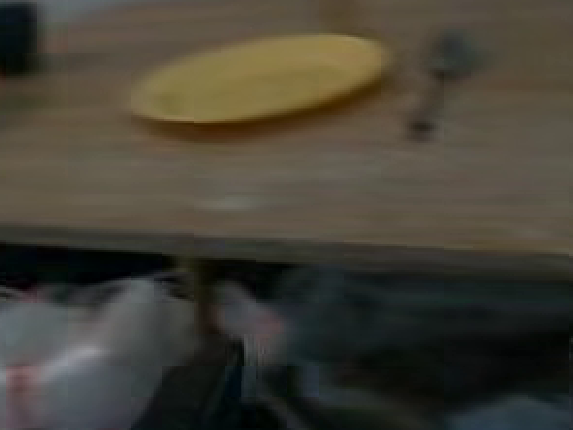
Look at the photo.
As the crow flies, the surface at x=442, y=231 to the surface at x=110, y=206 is 0.190 meters.
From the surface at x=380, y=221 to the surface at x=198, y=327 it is 0.806 meters.
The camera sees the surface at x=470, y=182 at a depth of 0.406 meters.
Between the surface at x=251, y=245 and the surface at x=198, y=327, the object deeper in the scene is the surface at x=198, y=327.
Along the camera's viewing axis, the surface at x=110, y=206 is 0.449 meters out.
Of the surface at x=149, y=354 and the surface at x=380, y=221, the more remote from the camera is the surface at x=149, y=354.
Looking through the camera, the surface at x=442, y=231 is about 0.367 meters away.
